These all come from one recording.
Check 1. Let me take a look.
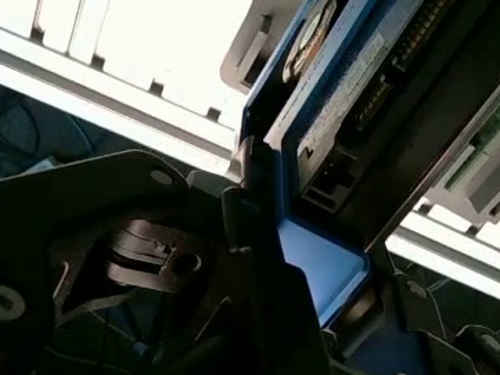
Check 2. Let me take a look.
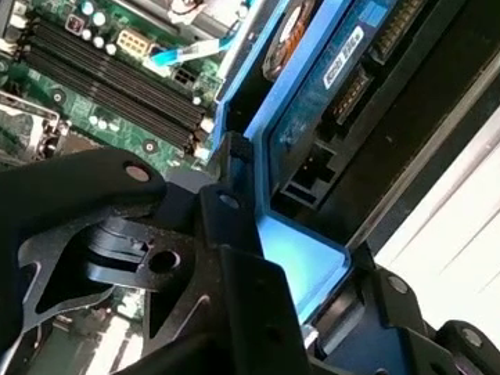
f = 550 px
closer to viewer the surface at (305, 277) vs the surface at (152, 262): surface at (152, 262)
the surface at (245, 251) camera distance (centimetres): 10.3
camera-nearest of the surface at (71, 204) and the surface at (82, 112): surface at (71, 204)
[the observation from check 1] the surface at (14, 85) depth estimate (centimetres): 36.4
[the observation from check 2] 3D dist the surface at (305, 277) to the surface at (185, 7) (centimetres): 28.2
